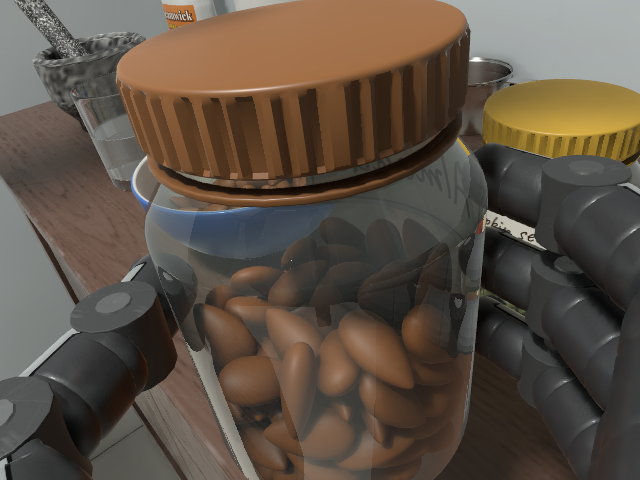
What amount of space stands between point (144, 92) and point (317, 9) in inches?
2.03

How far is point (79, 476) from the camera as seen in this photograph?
0.078 metres

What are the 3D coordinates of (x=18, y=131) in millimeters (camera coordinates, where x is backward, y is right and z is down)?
(-647, -396, -143)

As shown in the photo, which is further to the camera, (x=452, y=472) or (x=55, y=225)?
(x=55, y=225)

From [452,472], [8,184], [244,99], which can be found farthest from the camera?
[8,184]

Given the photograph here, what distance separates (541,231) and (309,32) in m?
0.062

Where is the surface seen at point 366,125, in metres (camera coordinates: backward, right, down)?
(-0.076, 0.007, -0.018)

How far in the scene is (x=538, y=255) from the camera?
0.114 m

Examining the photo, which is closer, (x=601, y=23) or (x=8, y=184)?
(x=601, y=23)

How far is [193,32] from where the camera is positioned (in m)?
0.107

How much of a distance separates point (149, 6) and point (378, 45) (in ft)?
3.359

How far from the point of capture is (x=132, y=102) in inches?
3.26

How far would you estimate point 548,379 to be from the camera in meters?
0.114

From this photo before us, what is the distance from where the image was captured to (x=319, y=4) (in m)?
0.116

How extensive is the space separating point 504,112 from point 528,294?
0.434 ft

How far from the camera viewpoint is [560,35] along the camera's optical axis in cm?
43.3

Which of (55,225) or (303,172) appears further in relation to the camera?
(55,225)

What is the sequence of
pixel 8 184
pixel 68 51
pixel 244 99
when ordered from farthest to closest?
1. pixel 68 51
2. pixel 8 184
3. pixel 244 99

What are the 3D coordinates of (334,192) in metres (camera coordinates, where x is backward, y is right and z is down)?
(-0.081, 0.002, -0.008)

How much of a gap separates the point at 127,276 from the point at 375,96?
84 millimetres

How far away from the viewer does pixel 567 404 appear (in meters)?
0.107

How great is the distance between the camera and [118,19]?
924 millimetres

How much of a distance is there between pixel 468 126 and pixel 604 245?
0.409m
